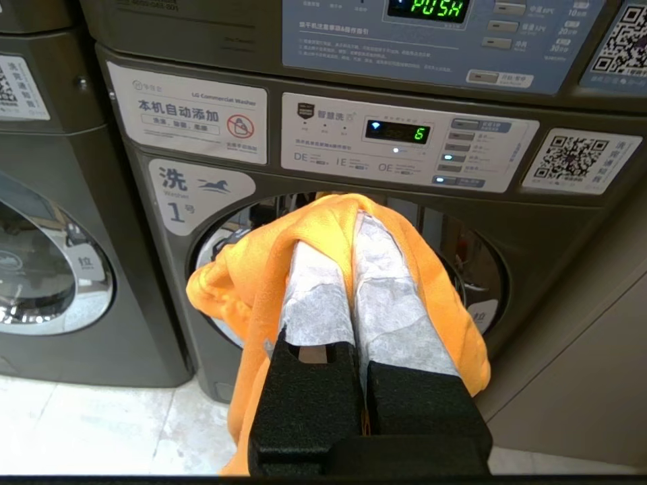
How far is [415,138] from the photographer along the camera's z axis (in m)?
0.504

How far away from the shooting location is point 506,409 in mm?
1055

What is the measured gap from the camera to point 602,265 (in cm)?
70.2

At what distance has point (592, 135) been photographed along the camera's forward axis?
1.637 ft

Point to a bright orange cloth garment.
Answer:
(251, 283)

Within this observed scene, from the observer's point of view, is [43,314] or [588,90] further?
[43,314]

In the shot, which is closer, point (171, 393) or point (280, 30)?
point (280, 30)

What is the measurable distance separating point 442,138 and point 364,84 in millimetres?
112

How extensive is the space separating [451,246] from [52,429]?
1137mm

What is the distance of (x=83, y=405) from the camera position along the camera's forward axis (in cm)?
117.5

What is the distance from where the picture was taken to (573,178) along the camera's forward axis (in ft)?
1.790

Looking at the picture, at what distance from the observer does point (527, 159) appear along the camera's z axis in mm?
523

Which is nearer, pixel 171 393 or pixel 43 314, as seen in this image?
pixel 43 314

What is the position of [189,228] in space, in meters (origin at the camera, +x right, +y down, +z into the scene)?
(-0.208, -0.022, 0.671)

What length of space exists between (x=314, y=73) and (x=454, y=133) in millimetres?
170

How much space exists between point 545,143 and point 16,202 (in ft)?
2.513

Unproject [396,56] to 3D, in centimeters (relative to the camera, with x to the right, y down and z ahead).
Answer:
(7.1, -18.3, 43.3)

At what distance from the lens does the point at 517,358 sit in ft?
3.058
